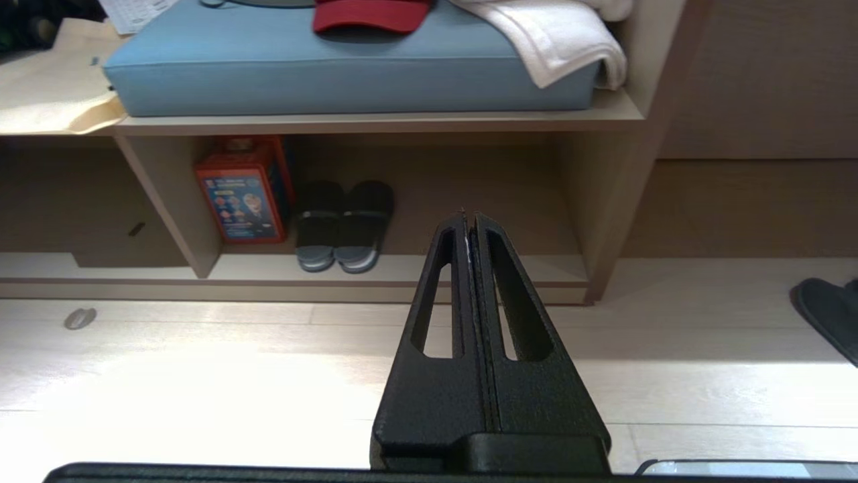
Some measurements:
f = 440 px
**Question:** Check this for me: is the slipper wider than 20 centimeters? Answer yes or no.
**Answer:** no

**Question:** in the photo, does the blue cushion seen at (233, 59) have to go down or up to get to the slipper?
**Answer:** down

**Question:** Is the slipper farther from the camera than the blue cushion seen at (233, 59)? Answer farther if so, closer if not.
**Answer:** farther

